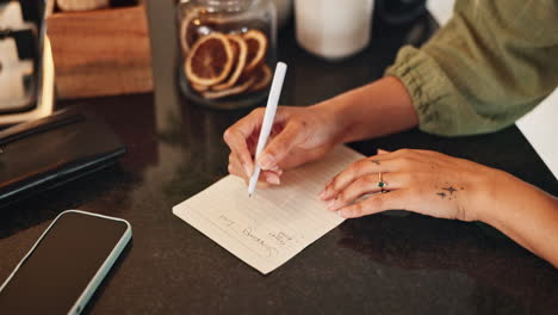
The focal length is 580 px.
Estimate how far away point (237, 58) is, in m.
0.974
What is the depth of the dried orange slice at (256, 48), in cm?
99.6
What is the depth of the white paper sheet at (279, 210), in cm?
77.1
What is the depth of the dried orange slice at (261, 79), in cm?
102.5
